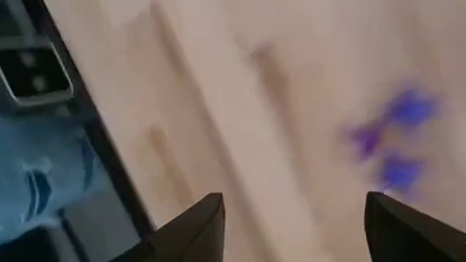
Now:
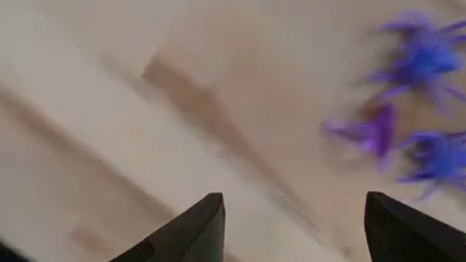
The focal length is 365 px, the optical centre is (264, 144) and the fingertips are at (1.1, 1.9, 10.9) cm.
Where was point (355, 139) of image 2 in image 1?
[353, 139]
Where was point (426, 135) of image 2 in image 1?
[395, 154]
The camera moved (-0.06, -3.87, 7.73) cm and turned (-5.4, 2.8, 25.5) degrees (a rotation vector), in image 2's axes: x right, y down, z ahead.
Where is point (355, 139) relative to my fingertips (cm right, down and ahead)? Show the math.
Match in image 1: (353, 139)
Lens distortion: small
Corrected for the turn = (353, 139) rotated by (5.4, -2.8, -25.5) degrees = (317, 72)
Shift in y = 72 - 139 = -67 px
Pixels from centre = 72 - 144 = -72 px
Depth = (focal length * move down - pixels from centre * move ahead) / shift = (365 * (-3.87) - (-72) * 7.73) / (-67) = (-1412.55 - (-556.56)) / (-67) = -855.99 / (-67) = 12.8 cm
Right of the camera = (x - centre x) * depth / focal length = (355 - 264) * 12.8 / 365 = 3.2 cm
Down from the camera = (y - centre y) * depth / focal length = (139 - 144) * 12.8 / 365 = -0.2 cm
Offset = (right, down, depth) - fingertips = (3.2, -0.2, 12.8) - (1.1, 1.9, 10.9) = (2.1, -2.1, 1.9) cm
If I closed now, would that point be between the fingertips? no
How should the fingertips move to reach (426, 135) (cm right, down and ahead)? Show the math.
Match in image 1: (395, 154)
Lens distortion: small
Corrected for the turn = (395, 154) rotated by (5.4, -2.8, -25.5) degrees = (361, 68)
Shift in y = 68 - 135 = -67 px
Pixels from centre = 68 - 144 = -76 px
Depth = (focal length * move down - pixels from centre * move ahead) / shift = (365 * (-3.87) - (-76) * 7.73) / (-67) = (-1412.55 - (-587.48)) / (-67) = -825.07 / (-67) = 12.3 cm
Right of the camera = (x - centre x) * depth / focal length = (426 - 264) * 12.3 / 365 = 5.5 cm
Down from the camera = (y - centre y) * depth / focal length = (135 - 144) * 12.3 / 365 = -0.3 cm
Offset = (right, down, depth) - fingertips = (5.5, -0.3, 12.3) - (1.1, 1.9, 10.9) = (4.4, -2.2, 1.4) cm
If I closed now, would that point be between the fingertips? no
